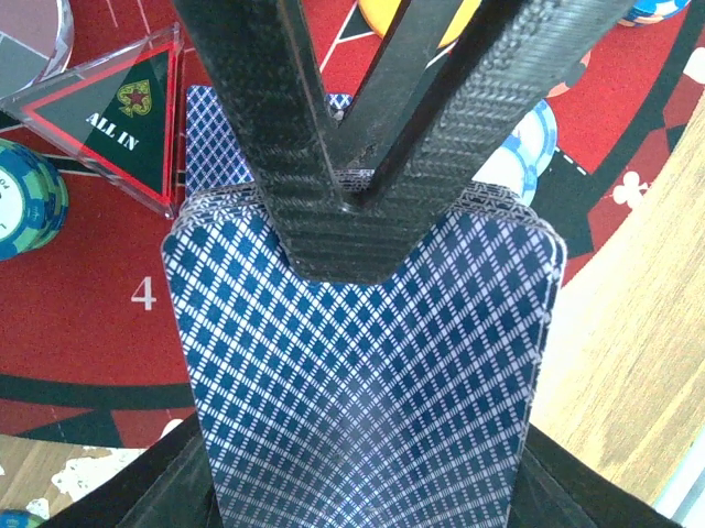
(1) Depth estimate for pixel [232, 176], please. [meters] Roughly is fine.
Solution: Pixel [232, 176] sits about 0.16 m away.
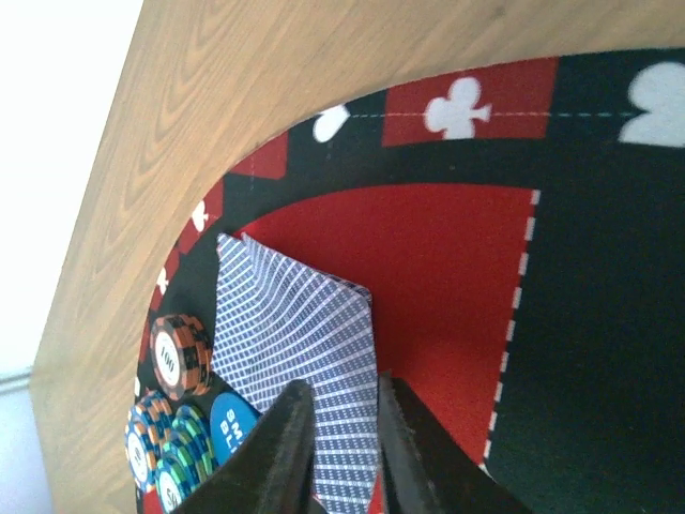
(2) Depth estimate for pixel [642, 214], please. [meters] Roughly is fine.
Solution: Pixel [642, 214] sits about 0.07 m away.
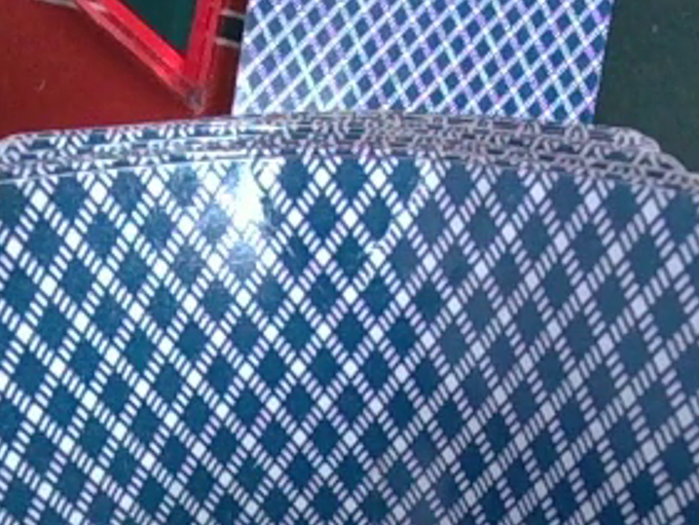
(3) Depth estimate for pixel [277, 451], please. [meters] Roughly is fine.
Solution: Pixel [277, 451] sits about 0.06 m away.
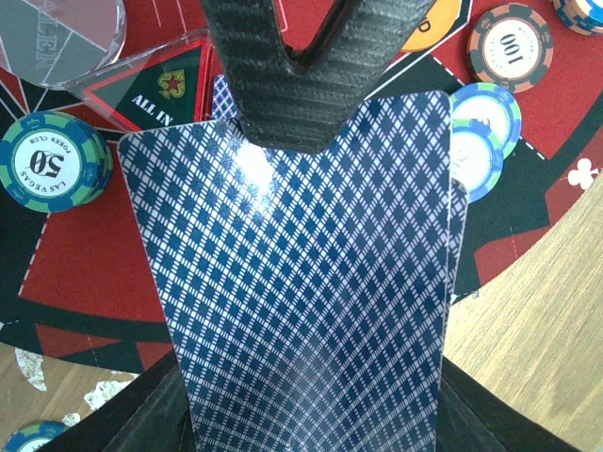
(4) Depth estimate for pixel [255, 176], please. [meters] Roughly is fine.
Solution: Pixel [255, 176] sits about 0.07 m away.
